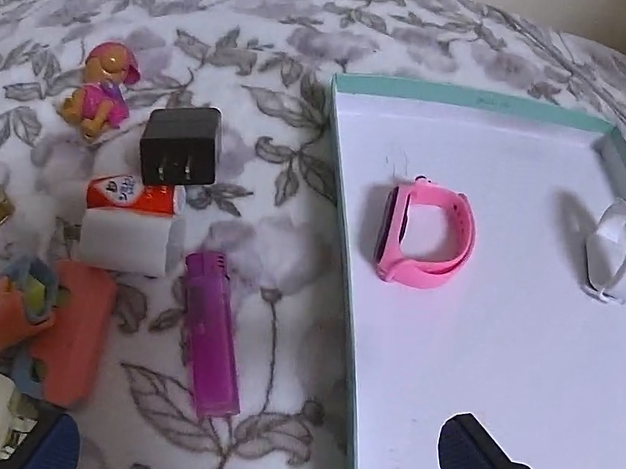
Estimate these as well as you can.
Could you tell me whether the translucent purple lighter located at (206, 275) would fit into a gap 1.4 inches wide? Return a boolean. True
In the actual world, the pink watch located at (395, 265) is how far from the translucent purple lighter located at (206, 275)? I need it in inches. 3.5 inches.
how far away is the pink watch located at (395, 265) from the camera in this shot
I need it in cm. 19.4 centimeters.
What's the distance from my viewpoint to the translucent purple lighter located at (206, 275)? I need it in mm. 205 millimeters.
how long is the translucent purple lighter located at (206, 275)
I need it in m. 0.078 meters.
